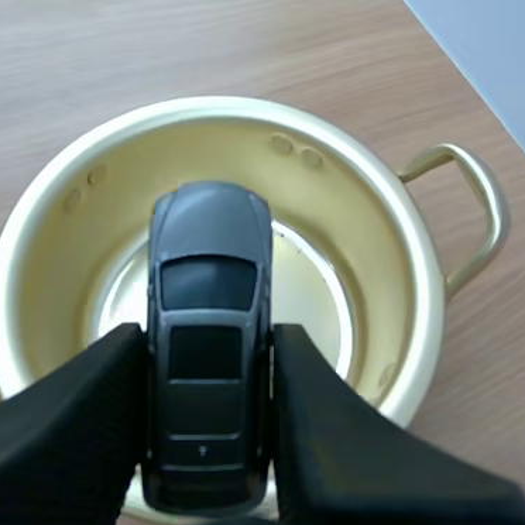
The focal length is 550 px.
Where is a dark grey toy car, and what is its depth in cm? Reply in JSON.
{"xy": [209, 263], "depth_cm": 10.8}
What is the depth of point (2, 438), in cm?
6.5
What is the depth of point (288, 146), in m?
0.221
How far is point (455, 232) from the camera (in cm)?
28.9
